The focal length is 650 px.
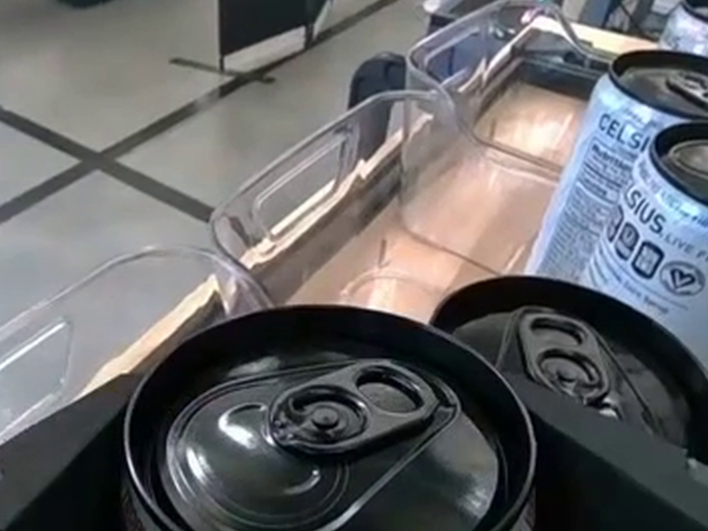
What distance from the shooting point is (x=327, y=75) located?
2.613 metres

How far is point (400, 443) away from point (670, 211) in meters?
0.129

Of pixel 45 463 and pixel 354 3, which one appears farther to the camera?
pixel 354 3

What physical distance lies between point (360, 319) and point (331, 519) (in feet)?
0.119

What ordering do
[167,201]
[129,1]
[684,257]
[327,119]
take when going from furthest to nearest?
[129,1] → [327,119] → [167,201] → [684,257]

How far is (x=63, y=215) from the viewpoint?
1.784 metres

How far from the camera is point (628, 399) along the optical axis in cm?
12.3

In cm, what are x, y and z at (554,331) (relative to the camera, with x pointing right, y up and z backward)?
(3.9, -1.3, -13.5)

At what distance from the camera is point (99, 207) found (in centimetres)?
182.4

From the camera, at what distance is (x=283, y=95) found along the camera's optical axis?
96.37 inches

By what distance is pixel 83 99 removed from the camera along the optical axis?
2.318 m

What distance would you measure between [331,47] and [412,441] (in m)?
2.903

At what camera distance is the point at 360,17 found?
3119mm

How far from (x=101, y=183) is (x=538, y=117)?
1638mm

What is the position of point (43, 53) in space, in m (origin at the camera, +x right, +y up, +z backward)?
(-1.294, 0.889, -2.591)

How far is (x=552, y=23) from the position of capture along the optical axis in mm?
662

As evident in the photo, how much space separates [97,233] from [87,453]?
1798 millimetres

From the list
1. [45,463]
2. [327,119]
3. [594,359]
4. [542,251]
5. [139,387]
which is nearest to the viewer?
[45,463]

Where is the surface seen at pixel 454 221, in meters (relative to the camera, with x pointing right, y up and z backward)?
(0.064, 0.028, -0.441)

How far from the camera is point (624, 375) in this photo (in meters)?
0.129

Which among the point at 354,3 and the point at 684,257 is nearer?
the point at 684,257

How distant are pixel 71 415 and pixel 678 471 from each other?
74mm

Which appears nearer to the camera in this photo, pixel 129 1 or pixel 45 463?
pixel 45 463
